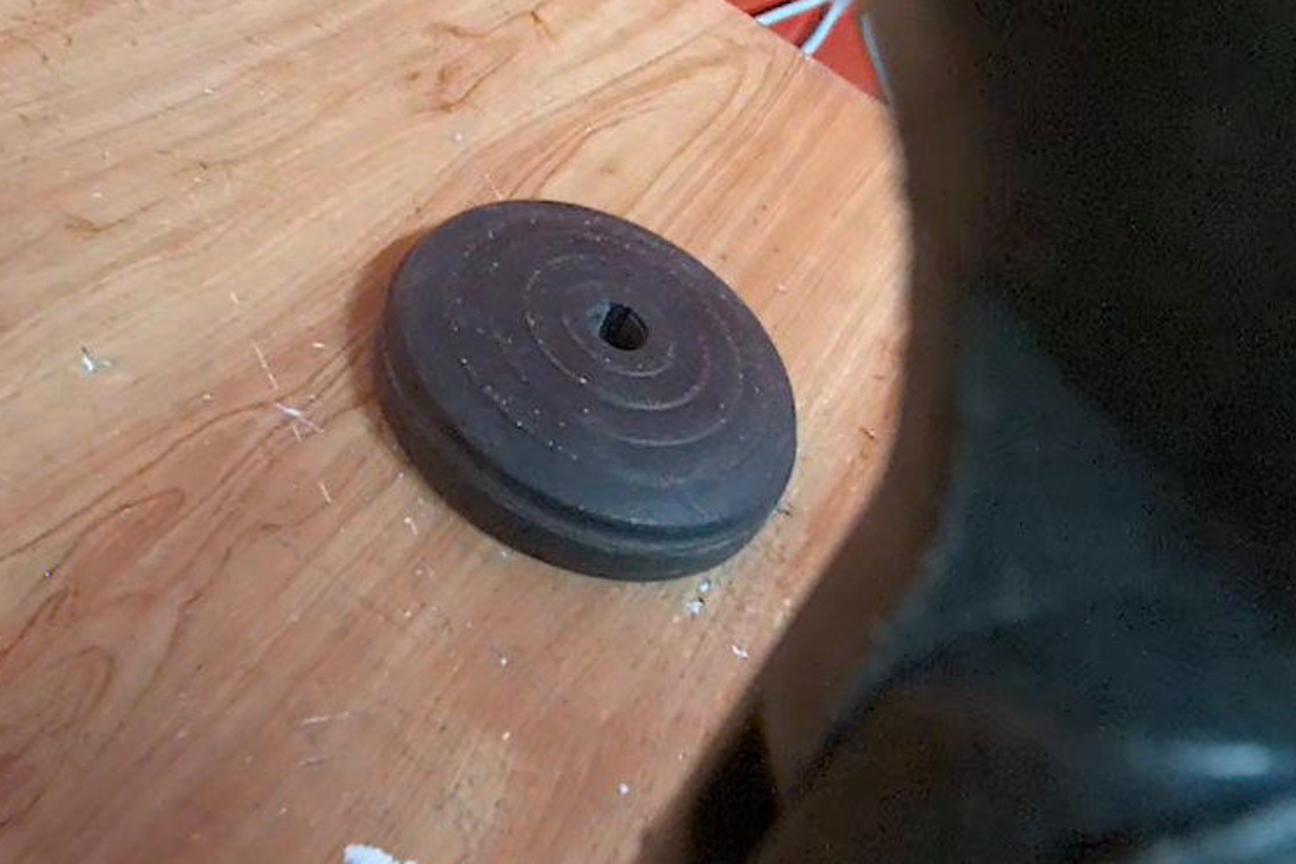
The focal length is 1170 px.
In the real world, how wide is the smaller black disc at pixel (x=582, y=370) (millimeters)?

104 millimetres

distance from camera to the smaller black disc at pixel (x=582, y=370) (millimeters)?

277 millimetres

